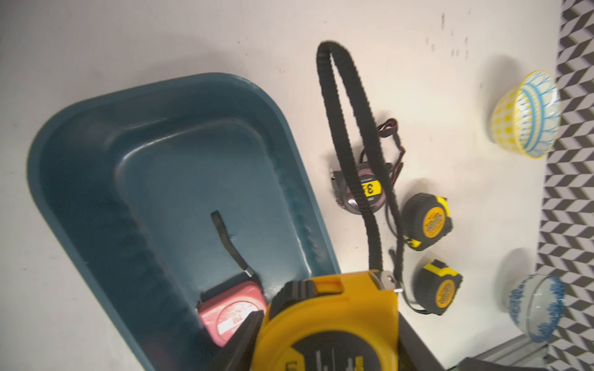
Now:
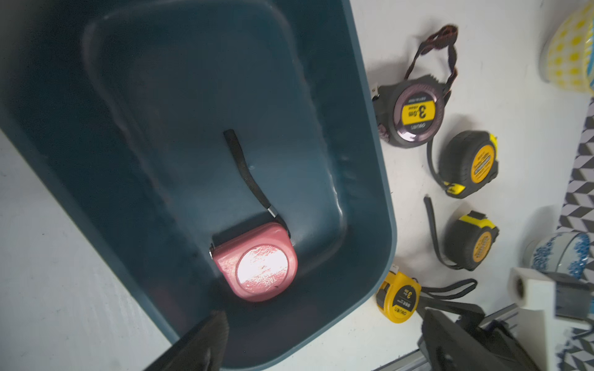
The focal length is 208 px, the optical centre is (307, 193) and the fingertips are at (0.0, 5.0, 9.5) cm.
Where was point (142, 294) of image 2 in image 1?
[139, 349]
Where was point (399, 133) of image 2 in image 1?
[353, 205]
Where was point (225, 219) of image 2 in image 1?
[211, 279]
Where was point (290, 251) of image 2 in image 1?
[263, 305]
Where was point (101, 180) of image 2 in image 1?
[117, 265]
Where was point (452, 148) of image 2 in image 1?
[407, 210]
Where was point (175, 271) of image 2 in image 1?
[167, 327]
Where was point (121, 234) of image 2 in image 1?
[127, 304]
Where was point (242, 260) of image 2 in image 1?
[221, 315]
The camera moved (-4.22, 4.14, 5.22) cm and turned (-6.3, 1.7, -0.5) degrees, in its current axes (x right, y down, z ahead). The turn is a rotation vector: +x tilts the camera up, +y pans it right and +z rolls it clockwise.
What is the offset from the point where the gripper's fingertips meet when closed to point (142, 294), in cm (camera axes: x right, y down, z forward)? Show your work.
Same point in image 1: (139, 349)
Lens distortion: small, but non-square pixels can throw off triangulation
Estimated depth ≈ 11.4 cm
Right of the camera ≈ -9.2 cm
Down from the camera ≈ 5.2 cm
Offset = (right, down, depth) - fingertips = (-9.2, 5.2, 11.4) - (0.0, 5.0, 9.5) = (-9.2, 0.2, 1.9) cm
Would closing now pinch that exact spot? no
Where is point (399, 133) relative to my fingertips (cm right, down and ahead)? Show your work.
Same point in image 1: (353, 205)
Lens distortion: small
With the camera's turn undone = (353, 205) rotated by (6.3, -1.7, 0.5) degrees = (347, 182)
Shift in x = 347 - 399 = -52 px
Pixels from centre = 347 - 307 = 40 px
Depth = (focal length × move right - pixels from centre × move ahead) / shift = (208 × (-4.22) - 40 × 5.22) / (-52) = (-877.76 - 208.8) / (-52) = -1086.56 / (-52) = 20.9 cm
Right of the camera ≈ 9.3 cm
Down from the camera ≈ -5.7 cm
Offset = (right, down, depth) - fingertips = (9.3, -5.7, 20.9) - (0.0, 5.0, 9.5) = (9.3, -10.7, 11.4) cm
Would closing now pinch that exact spot? no
